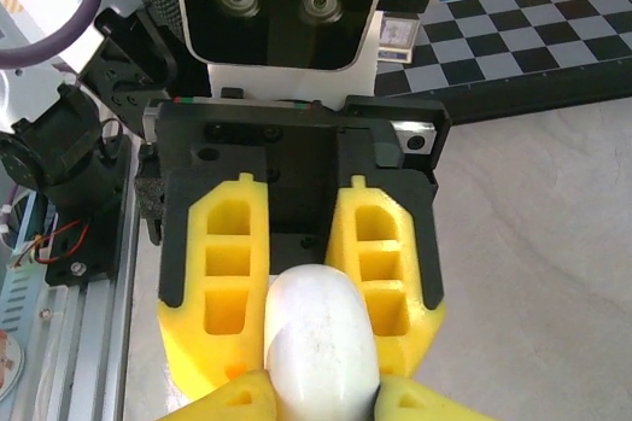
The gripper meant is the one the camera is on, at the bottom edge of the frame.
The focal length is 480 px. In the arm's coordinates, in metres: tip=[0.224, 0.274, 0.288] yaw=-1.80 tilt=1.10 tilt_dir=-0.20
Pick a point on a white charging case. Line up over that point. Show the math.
White charging case: at (317, 380)
Spot straight below the gripper: (325, 404)
Gap right in the image ≈ -0.001 m
Gap up in the image ≈ -0.002 m
Image right, in the arm's axes = (cos(yaw), sin(yaw)) = (cos(-1.80), sin(-1.80)) = (-0.227, -0.974)
Image up, in the arm's axes = (-sin(yaw), cos(yaw)) = (0.974, -0.227)
Move = gap right × image right + gap up × image up = -0.001 × (-0.227, -0.974) + (-0.002) × (0.974, -0.227) = (-0.002, 0.001) m
Goal = tip + move = (0.224, 0.274) + (-0.002, 0.001) = (0.222, 0.275) m
Length of the move = √((-0.002)² + 0.001²) = 0.002 m
Lined up before moving (within 0.02 m)? 0.002 < 0.02, so yes
